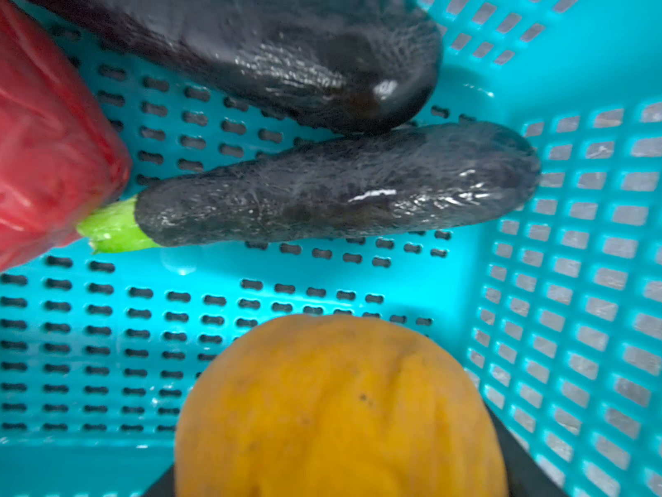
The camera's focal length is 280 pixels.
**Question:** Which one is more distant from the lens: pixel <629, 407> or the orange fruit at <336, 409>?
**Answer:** pixel <629, 407>

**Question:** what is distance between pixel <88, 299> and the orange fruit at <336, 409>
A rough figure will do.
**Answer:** ~5in

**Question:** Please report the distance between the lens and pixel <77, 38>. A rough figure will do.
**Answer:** ~4in

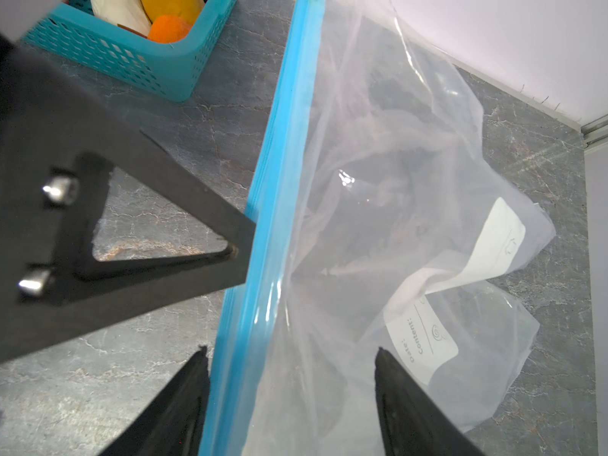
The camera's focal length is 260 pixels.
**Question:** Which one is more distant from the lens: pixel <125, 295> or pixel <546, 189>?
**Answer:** pixel <546, 189>

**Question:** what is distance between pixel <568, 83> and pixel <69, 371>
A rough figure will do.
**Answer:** ~30in

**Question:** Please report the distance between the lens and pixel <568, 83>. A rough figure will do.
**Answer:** ~18in

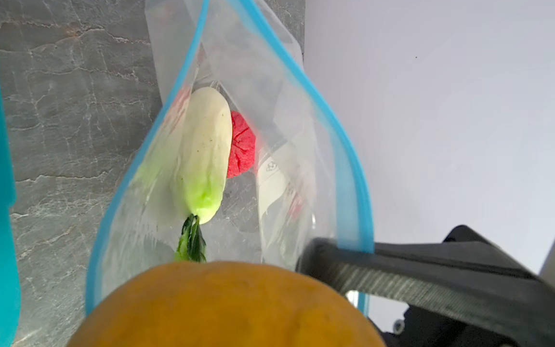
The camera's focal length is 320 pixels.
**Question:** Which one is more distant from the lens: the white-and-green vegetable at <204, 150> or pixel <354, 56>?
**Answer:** pixel <354, 56>

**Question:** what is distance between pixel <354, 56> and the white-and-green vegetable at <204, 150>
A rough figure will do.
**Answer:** ~18in

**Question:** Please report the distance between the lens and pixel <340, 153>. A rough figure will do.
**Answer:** ~4in

